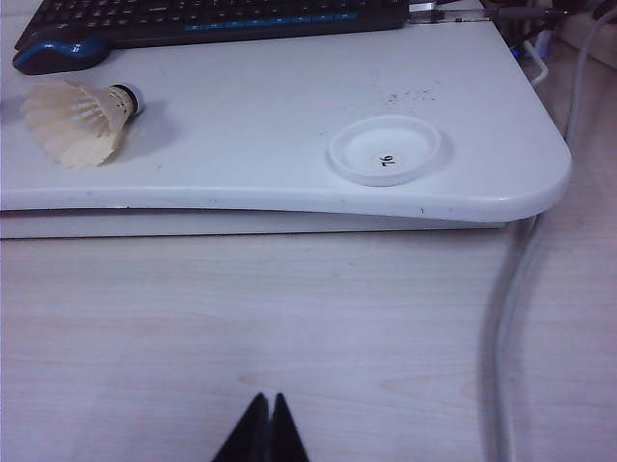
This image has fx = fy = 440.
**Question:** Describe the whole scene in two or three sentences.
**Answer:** A white raised platform stands on a pale wood-grain surface, holding a shuttlecock, a shallow round white lid or dish, and a black keyboard along the back. A dark mouse-like object with a blue side sits at the upper left, and a grey cable runs down the right side. The dark tips of a gripper poke in at the bottom edge.

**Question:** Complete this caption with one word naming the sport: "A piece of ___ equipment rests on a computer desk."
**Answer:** badminton

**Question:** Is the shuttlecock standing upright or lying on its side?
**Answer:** Lying on its side

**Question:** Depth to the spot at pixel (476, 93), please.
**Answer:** 12.8 in

